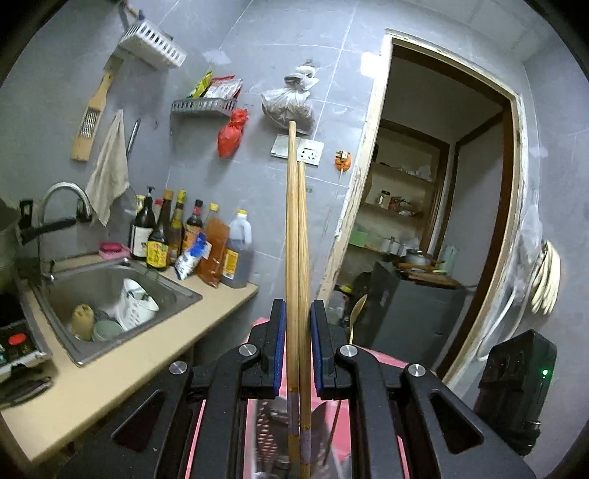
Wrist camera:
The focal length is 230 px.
From the spot at pixel <317, 355>, how far is the spot at pixel <242, 111>?
[A] 17.7 centimeters
[B] 29.7 centimeters
[C] 83.5 centimeters
[D] 49.8 centimeters
[C]
Give the depth of the spot at pixel <385, 306> relative to the camera.
[A] 313.8 centimeters
[B] 187.2 centimeters
[C] 111.7 centimeters
[C]
From this vantage point, how far off is the spot at pixel <158, 240>?
[A] 61.5 centimeters
[B] 113.0 centimeters
[A]
